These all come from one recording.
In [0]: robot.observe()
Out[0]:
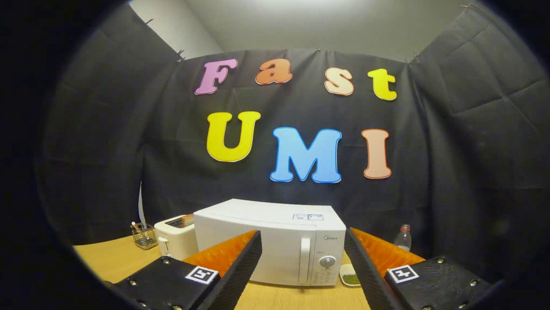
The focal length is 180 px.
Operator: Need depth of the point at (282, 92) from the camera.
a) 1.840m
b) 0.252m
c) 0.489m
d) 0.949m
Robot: d) 0.949m
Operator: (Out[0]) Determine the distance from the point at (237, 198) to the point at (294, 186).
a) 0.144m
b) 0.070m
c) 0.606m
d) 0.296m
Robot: d) 0.296m
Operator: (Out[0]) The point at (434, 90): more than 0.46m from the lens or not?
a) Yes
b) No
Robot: a) Yes
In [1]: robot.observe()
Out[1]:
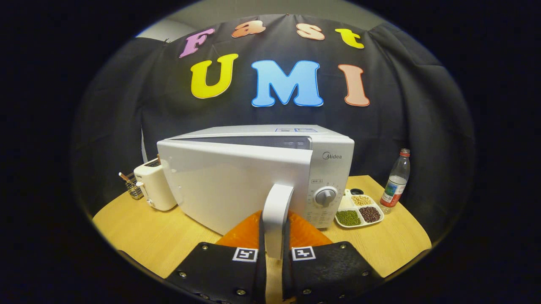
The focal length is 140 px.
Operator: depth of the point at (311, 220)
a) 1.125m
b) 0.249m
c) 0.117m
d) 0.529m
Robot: b) 0.249m
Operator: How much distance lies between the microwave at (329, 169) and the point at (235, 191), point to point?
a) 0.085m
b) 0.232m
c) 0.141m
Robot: c) 0.141m
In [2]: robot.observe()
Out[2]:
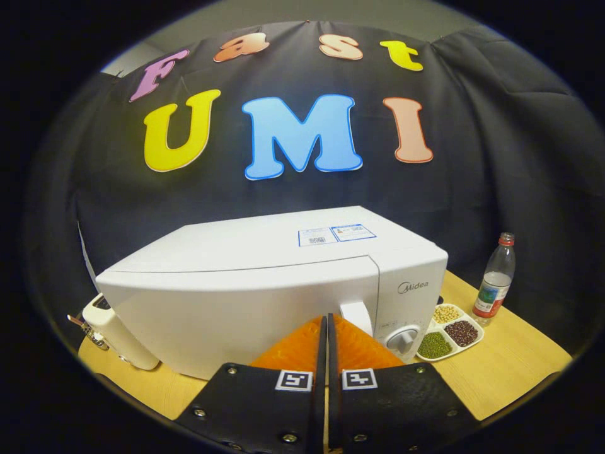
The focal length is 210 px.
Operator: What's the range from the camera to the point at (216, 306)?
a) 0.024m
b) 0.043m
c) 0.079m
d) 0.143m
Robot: d) 0.143m
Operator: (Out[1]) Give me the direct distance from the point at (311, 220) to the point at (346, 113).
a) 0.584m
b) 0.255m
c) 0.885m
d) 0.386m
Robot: a) 0.584m
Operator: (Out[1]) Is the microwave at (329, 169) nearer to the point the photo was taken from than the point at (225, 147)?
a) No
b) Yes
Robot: a) No
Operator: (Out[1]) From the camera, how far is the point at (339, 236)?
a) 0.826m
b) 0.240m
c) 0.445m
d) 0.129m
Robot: b) 0.240m
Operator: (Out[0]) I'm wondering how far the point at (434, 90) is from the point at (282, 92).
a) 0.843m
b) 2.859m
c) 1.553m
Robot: a) 0.843m
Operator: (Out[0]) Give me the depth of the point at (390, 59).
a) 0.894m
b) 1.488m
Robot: a) 0.894m
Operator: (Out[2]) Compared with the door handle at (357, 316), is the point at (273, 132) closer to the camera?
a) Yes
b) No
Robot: b) No
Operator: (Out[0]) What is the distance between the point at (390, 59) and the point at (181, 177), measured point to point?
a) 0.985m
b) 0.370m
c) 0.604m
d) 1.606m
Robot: d) 1.606m
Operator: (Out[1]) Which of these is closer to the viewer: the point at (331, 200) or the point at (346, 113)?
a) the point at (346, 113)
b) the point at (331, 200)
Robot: b) the point at (331, 200)
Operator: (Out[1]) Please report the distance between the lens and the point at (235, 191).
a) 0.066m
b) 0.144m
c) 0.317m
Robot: b) 0.144m
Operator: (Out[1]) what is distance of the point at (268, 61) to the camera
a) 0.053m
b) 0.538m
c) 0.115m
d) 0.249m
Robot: b) 0.538m
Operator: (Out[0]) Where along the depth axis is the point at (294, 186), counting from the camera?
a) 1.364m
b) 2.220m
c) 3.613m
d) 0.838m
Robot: d) 0.838m
